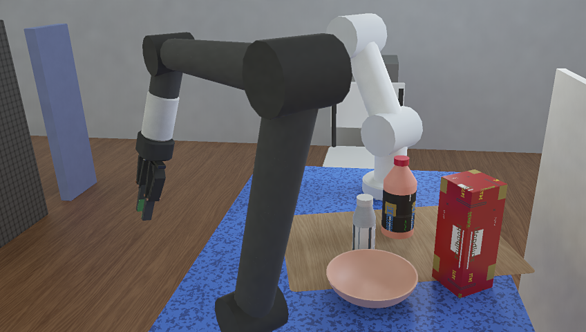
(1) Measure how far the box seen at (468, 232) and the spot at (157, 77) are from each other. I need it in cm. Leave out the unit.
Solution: 55.8
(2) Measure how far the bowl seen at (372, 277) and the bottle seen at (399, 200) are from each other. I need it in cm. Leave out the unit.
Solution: 17.8
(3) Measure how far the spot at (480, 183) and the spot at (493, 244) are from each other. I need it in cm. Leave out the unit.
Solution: 11.1
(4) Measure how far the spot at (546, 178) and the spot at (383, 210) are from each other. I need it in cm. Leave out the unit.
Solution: 52.3
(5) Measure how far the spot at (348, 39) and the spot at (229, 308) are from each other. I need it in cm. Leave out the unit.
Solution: 73.3
